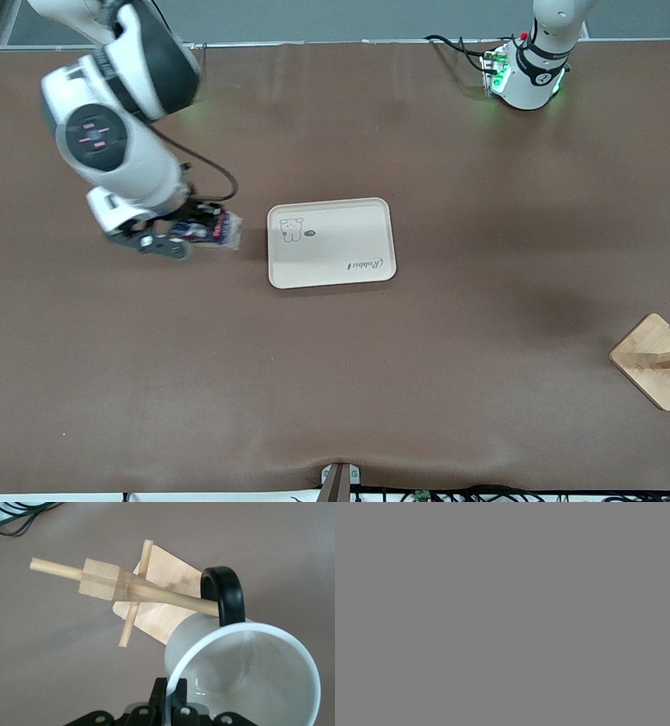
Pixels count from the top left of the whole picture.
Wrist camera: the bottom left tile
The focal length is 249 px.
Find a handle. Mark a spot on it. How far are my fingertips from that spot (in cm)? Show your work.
Where the fingertips would meet: at (170, 700), depth ≈ 16.4 cm
Handle: at (225, 594), depth ≈ 14.6 cm
Ahead = object depth - fingertip depth = 14.6 - 16.4 = -1.8 cm
Right of the fingertips ≈ 3.4 cm
Down from the fingertips ≈ -6.9 cm
Straight-line distance = sqrt(ahead^2 + right^2 + down^2) = sqrt((-1.8)^2 + 3.4^2 + (-6.9)^2) = 7.9 cm
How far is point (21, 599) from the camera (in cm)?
52.6
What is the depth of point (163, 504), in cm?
51.0
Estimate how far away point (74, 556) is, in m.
0.520
